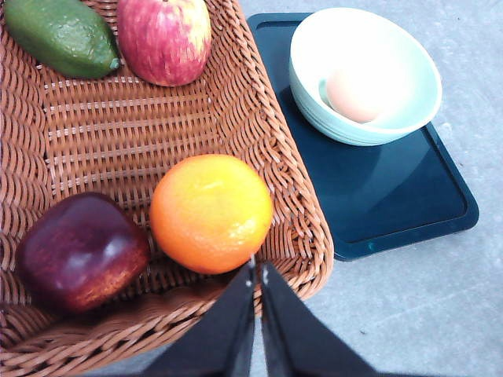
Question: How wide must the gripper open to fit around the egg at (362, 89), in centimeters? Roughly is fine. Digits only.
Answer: 7

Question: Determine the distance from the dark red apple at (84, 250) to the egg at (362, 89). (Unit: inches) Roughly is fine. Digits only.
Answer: 12

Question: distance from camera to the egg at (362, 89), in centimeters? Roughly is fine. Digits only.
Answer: 36

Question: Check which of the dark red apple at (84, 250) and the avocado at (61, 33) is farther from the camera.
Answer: avocado

